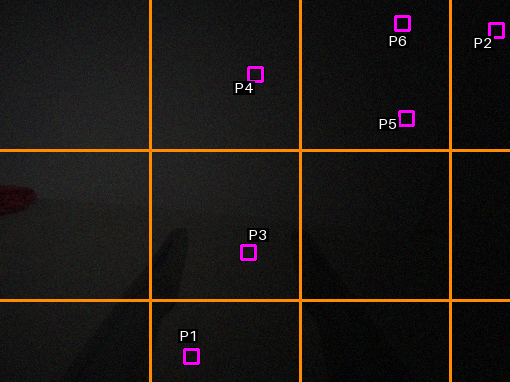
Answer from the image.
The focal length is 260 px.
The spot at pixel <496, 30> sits 471mm from the camera.
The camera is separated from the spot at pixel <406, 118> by 535mm.
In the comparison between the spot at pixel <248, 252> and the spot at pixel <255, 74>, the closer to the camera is the spot at pixel <248, 252>.
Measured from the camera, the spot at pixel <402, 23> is 473mm away.
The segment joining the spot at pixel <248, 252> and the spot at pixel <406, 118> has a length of 417mm.
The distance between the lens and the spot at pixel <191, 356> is 230mm.
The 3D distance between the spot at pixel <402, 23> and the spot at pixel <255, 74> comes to 275mm.
